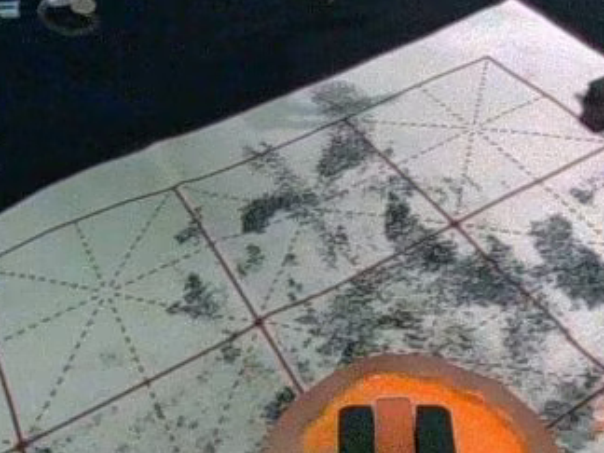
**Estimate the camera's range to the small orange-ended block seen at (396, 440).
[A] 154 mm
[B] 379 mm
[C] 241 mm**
A

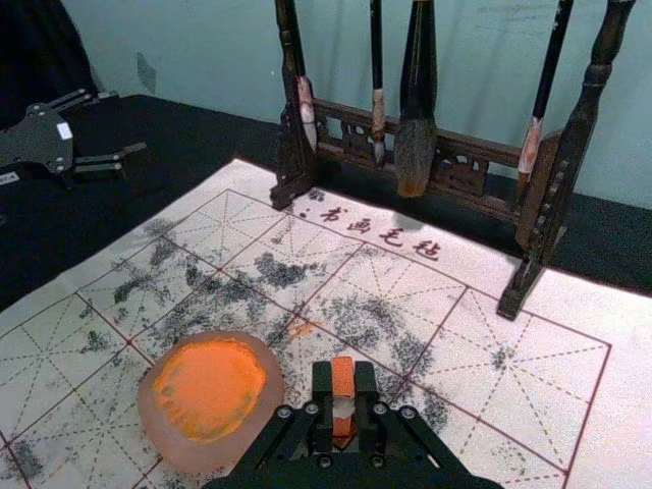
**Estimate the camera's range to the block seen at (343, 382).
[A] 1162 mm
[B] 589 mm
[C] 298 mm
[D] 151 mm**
D

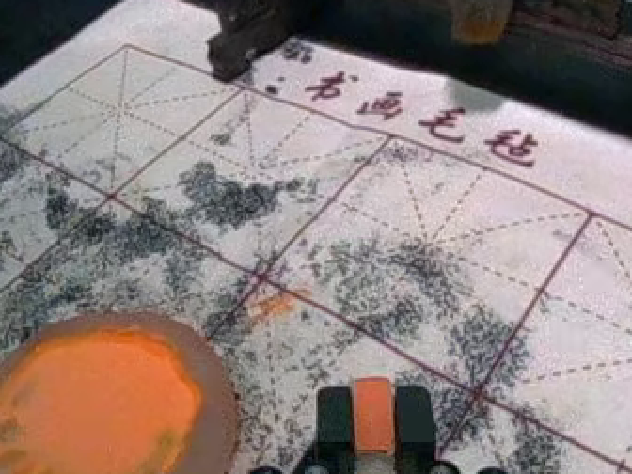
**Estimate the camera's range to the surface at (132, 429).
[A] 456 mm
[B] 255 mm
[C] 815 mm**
B

